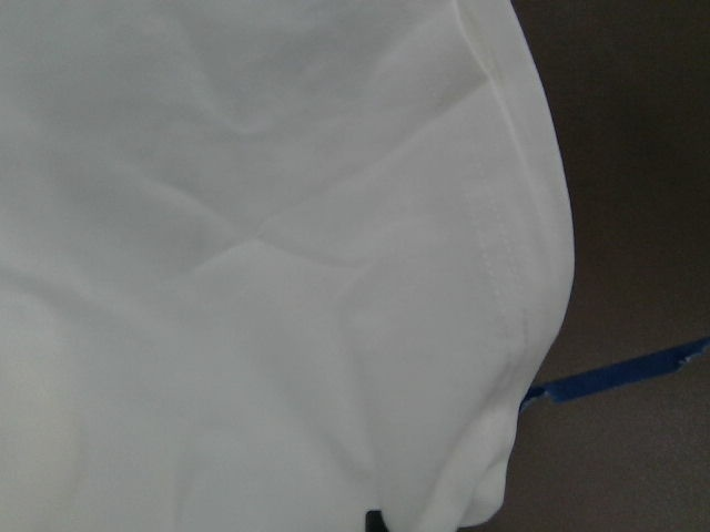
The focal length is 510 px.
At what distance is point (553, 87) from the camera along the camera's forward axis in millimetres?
204

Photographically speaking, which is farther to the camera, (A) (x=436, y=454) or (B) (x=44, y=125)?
(B) (x=44, y=125)

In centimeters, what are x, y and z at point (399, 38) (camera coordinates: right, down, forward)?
(1.8, -9.2, 20.9)

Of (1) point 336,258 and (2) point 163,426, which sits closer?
(1) point 336,258

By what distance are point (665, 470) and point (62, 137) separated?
30.5 cm

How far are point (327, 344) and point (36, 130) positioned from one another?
168 mm

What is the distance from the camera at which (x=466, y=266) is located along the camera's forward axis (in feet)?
0.648

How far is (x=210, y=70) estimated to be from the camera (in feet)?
0.730

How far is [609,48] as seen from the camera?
200mm

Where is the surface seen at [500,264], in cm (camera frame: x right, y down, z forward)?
(5.4, 0.0, 19.2)

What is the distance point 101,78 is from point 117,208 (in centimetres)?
5.9

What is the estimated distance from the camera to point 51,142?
0.778 feet

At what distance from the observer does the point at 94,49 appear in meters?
0.228

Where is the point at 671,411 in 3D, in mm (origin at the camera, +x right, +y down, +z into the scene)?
(132, 62, 214)

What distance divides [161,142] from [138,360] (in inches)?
4.07

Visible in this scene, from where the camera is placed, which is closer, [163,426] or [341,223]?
[341,223]

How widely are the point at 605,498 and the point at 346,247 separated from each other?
157mm

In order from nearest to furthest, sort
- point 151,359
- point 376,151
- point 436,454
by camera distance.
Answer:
point 436,454
point 376,151
point 151,359

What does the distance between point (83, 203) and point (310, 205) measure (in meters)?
0.108

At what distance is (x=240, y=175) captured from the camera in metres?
0.228

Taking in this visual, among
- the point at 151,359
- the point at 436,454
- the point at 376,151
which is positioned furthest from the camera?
the point at 151,359

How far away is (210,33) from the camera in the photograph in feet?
0.716

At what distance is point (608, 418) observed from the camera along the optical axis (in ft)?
0.716
